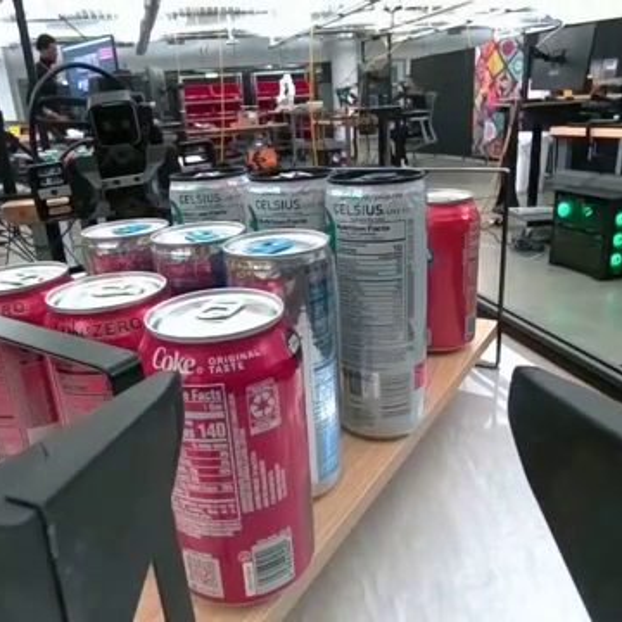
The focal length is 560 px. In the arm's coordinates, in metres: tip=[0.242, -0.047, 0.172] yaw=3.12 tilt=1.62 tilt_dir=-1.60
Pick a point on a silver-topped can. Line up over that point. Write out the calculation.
Silver-topped can: at (185, 247)
Where the gripper would land: below the image
Gap right in the image ≈ -0.066 m
Gap up in the image ≈ 0.186 m
Image right, in the arm's axes = (cos(yaw), sin(yaw)) = (cos(3.12), sin(3.12)) = (-1.000, 0.022)
Image up, in the arm's axes = (-sin(yaw), cos(yaw)) = (-0.022, -1.000)
Move = gap right * image right + gap up * image up = -0.066 * (-1.000, 0.022) + 0.186 * (-0.022, -1.000) = (0.062, -0.187) m
Target = tip + move = (0.242, -0.047) + (0.062, -0.187) = (0.304, -0.234) m
Distance to move = sqrt(0.062^2 + (-0.187)^2) = 0.197 m
Lined up already (within 0.02 m)? 0.197 >= 0.02, so no
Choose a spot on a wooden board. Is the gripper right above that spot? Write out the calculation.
Wooden board: at (374, 458)
Where the gripper would land: below the image
Gap right in the image ≈ 0.028 m
Gap up in the image ≈ 0.192 m
Image right, in the arm's axes = (cos(yaw), sin(yaw)) = (cos(3.12), sin(3.12)) = (-1.000, 0.022)
Image up, in the arm's axes = (-sin(yaw), cos(yaw)) = (-0.022, -1.000)
Move = gap right * image right + gap up * image up = 0.028 * (-1.000, 0.022) + 0.192 * (-0.022, -1.000) = (-0.032, -0.191) m
Target = tip + move = (0.242, -0.047) + (-0.032, -0.191) = (0.210, -0.238) m
Distance to move = sqrt((-0.032)^2 + (-0.191)^2) = 0.194 m
Lined up (within 0.02 m)? 0.194 >= 0.02, so no
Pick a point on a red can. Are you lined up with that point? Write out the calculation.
Red can: at (220, 337)
Where the gripper would land: below the image
Gap right in the image ≈ -0.039 m
Gap up in the image ≈ 0.091 m
Image right, in the arm's axes = (cos(yaw), sin(yaw)) = (cos(3.12), sin(3.12)) = (-1.000, 0.022)
Image up, in the arm's axes = (-sin(yaw), cos(yaw)) = (-0.022, -1.000)
Move = gap right * image right + gap up * image up = -0.039 * (-1.000, 0.022) + 0.091 * (-0.022, -1.000) = (0.037, -0.092) m
Target = tip + move = (0.242, -0.047) + (0.037, -0.092) = (0.279, -0.139) m
Distance to move = sqrt(0.037^2 + (-0.092)^2) = 0.099 m
Lined up (within 0.02 m)? 0.099 >= 0.02, so no
